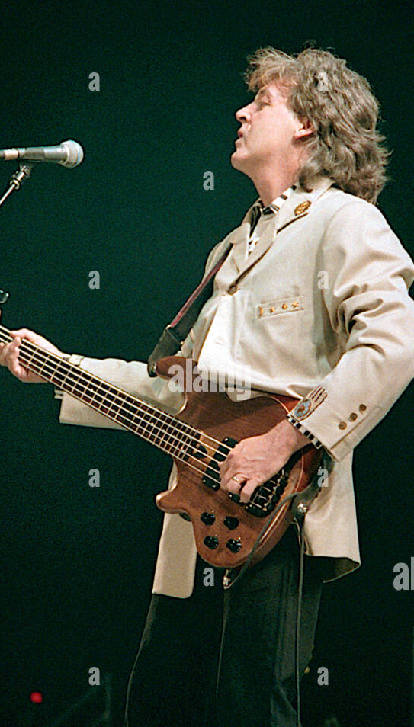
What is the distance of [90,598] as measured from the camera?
2.94 meters

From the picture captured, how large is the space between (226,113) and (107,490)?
1.23 m

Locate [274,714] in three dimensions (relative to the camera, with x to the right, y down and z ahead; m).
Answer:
(0.16, 0.84, 2.27)

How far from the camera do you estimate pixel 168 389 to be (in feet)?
8.67

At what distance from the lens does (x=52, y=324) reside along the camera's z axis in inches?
119

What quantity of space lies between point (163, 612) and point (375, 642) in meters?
0.76

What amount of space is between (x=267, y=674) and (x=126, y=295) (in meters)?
1.28

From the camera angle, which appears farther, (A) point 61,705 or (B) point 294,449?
(A) point 61,705

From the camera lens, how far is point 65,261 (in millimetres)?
3038

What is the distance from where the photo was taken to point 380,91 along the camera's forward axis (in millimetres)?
2943

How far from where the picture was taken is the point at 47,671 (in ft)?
9.41

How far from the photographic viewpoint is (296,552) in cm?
236

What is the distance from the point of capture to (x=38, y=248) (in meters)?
3.04

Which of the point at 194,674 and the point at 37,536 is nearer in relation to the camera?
the point at 194,674

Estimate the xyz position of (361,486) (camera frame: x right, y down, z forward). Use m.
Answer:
(0.47, 0.38, 2.95)

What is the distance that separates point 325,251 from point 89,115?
1.02 metres

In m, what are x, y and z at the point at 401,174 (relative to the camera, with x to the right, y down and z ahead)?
(0.59, -0.57, 2.94)

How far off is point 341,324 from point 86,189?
107cm

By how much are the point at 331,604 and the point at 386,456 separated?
19.0 inches

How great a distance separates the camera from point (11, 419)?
3.04 m

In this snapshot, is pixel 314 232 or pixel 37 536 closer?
pixel 314 232
